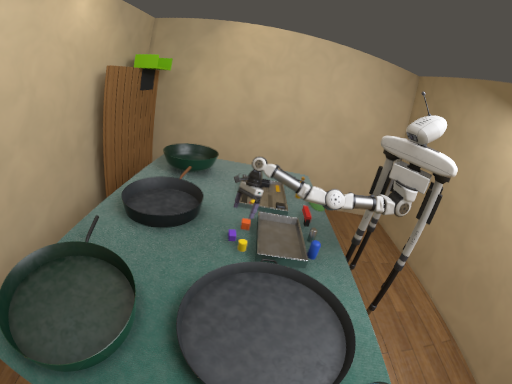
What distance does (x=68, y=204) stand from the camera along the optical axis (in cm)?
180.5

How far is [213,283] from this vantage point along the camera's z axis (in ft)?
3.107

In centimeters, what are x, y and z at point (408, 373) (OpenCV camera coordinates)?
(116.9, 139.1, 117.4)

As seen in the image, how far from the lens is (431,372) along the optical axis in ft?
3.743

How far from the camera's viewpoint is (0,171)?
93.1cm

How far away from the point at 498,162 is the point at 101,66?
13.014 feet

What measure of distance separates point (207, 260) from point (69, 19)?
7.051 ft

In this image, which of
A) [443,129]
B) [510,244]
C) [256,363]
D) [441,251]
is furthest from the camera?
[441,251]

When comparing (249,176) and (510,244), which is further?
(510,244)

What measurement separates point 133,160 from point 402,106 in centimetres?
377.6

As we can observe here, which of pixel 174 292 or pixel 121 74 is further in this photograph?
pixel 121 74

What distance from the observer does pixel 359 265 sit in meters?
2.405

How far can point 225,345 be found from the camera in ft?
2.259

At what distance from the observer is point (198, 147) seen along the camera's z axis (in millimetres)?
2255

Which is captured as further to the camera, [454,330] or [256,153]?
[256,153]

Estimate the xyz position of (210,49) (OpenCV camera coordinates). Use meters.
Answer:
(-0.595, -1.864, 2.688)

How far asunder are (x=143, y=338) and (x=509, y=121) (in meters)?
2.982

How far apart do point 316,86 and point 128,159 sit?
8.340 ft

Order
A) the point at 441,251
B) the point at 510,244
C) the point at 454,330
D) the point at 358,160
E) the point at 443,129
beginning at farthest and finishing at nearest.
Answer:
1. the point at 358,160
2. the point at 441,251
3. the point at 454,330
4. the point at 510,244
5. the point at 443,129

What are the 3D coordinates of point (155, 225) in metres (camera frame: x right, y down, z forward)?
(-0.546, 0.182, 1.204)

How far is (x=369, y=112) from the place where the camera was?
116.46 inches

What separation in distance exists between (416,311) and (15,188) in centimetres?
364.6

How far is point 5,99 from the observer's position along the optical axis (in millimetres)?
839
